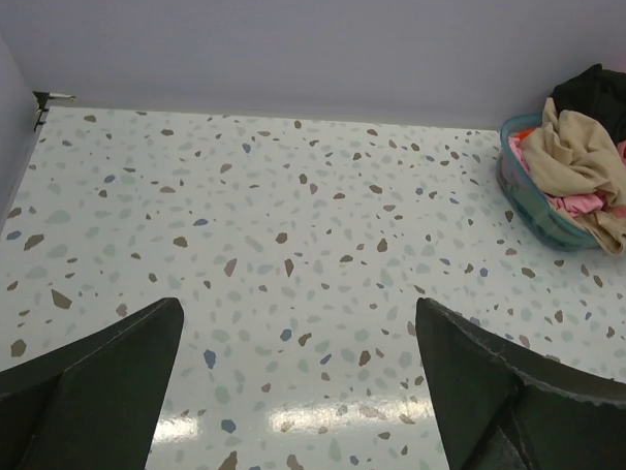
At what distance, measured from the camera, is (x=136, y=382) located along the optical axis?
0.362 feet

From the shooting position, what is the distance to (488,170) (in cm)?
68.1

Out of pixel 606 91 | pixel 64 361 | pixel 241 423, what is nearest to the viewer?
pixel 64 361

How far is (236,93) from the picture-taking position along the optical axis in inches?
26.46

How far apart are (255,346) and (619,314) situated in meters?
0.509

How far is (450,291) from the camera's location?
0.536 meters

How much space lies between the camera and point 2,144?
0.552 m

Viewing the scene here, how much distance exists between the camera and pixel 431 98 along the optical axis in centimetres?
71.5

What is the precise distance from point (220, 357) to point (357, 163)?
1.193ft

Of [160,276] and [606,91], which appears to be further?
[606,91]

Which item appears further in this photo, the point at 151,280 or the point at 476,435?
the point at 151,280

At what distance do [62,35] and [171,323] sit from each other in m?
0.616

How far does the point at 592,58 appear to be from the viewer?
67.3 cm

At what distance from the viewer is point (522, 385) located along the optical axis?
73 mm

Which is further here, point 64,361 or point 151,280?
point 151,280

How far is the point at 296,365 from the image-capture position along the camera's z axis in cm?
45.4

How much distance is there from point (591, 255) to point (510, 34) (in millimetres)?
368

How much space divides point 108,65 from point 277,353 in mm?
501

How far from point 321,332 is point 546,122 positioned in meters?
0.495

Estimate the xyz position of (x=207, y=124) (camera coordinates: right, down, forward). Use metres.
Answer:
(-0.169, -0.176, 0.645)

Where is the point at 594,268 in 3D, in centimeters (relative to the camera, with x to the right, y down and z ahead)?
(42.6, 5.0, 59.6)

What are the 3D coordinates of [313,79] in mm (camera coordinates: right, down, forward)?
(1, -256, 662)

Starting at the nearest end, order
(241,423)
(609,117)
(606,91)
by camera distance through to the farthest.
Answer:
(241,423) → (609,117) → (606,91)
